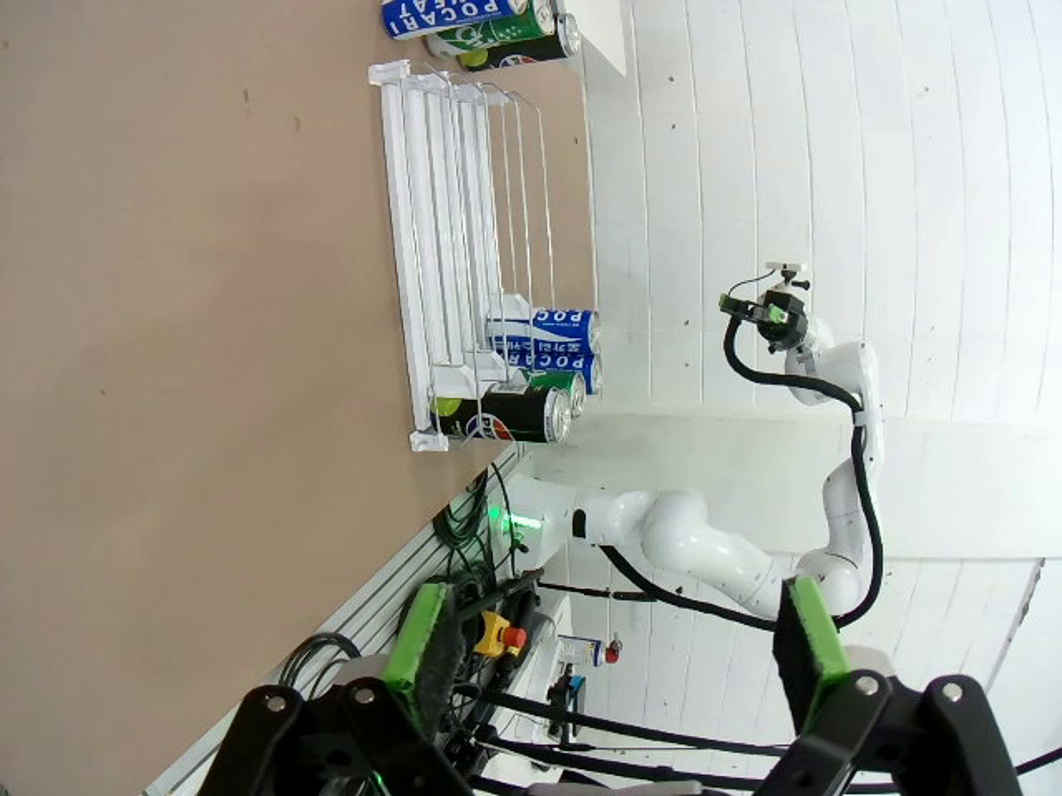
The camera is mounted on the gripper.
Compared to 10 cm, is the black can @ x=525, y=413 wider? no
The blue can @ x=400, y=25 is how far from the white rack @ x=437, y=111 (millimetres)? approx. 110 mm
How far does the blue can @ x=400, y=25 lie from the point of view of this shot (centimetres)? approx. 48.9 cm
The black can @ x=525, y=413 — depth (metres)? approx. 0.562 m
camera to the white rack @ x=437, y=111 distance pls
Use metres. approx. 0.582 m
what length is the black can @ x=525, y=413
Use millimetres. approx. 135 mm
